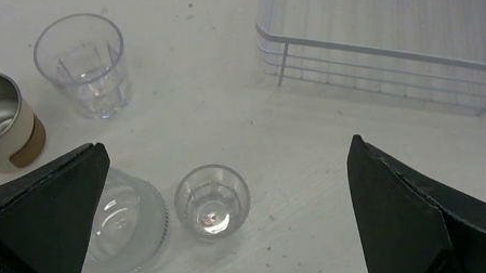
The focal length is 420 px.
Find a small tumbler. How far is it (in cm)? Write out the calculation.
Location: (79, 51)
Endpoints: (53, 24), (128, 99)
Apparent span = sqrt((128 - 53)^2 + (99 - 24)^2) = 106 px
Actual span ≈ 10.7 cm
Distance from the camera = focal length * actual span / apparent span = 420 * 10.7 / 106 = 42.4 cm
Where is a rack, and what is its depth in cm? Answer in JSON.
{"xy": [408, 3], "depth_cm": 56.2}
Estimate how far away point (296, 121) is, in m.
0.474
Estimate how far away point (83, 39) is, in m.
0.437
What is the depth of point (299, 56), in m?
0.495
